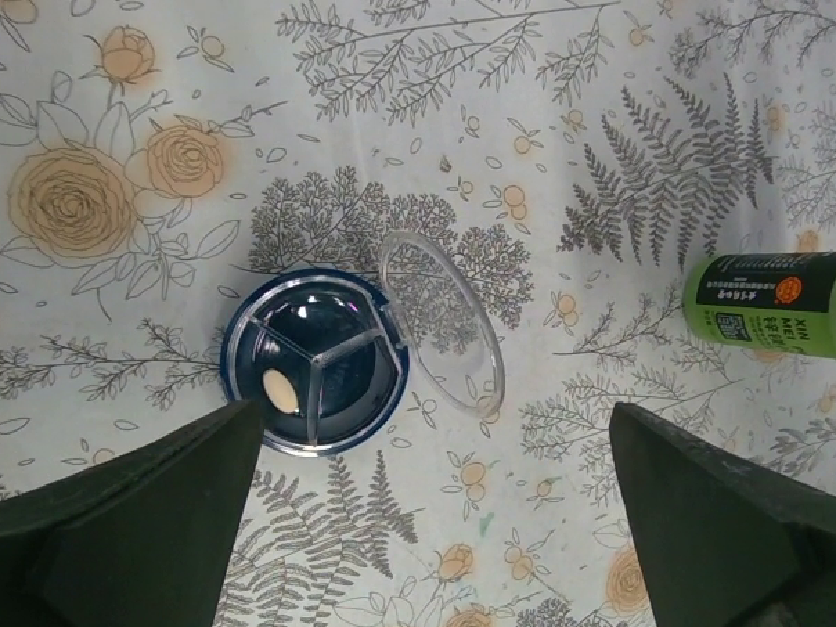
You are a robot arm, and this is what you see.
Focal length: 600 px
**Question:** how much left or right till im lined up with the jar at (x=316, y=363)
Give it in inches. Leave out the unit. Use signs: + is right.
**Answer:** -1.9

**Question:** How far forward must the end effector still travel before its fingertips draw level with the jar at (x=316, y=363)? Give it in inches. Leave out the unit.
**Answer:** 2.5

